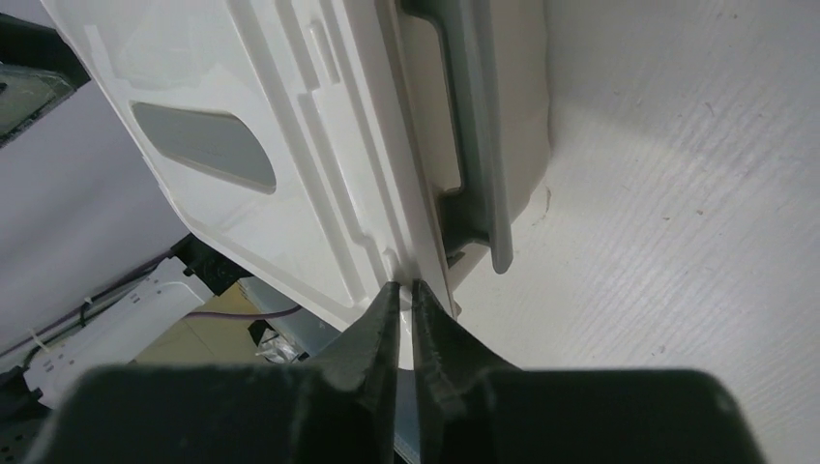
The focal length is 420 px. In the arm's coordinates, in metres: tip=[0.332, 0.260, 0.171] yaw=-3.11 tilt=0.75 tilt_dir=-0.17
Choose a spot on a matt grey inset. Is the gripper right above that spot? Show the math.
Matt grey inset: pixel (203, 139)
Where the gripper would land: (430, 259)
Error right in the picture: about -0.139 m
Error up in the picture: about 0.004 m
Picture right, in the arm's axes = (cos(yaw), sin(yaw)) = (cos(-3.11), sin(-3.11)) = (-1.000, -0.032)
Picture up, in the arm's axes = (-sin(yaw), cos(yaw)) = (0.032, -1.000)
Move = error right * picture right + error up * picture up = -0.139 * (-1.000, -0.032) + 0.004 * (0.032, -1.000) = (0.139, 0.000) m
New position = tip + move = (0.332, 0.260) + (0.139, 0.000) = (0.471, 0.260) m
Distance to move = sqrt(0.139^2 + 0.000^2) = 0.139 m
Lined up (within 0.02 m)? 0.139 >= 0.02, so no
